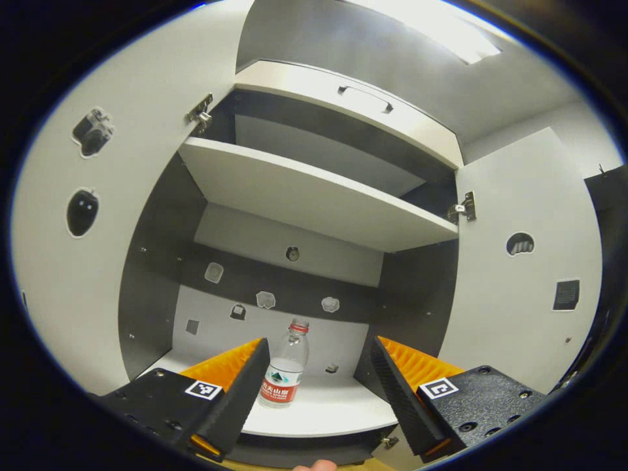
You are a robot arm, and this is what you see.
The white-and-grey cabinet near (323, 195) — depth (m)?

0.311 metres

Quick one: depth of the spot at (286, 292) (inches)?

17.4 inches

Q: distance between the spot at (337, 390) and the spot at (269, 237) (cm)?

45.3 centimetres

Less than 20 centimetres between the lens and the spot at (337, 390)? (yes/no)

no

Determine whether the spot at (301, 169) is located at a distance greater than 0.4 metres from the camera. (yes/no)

no

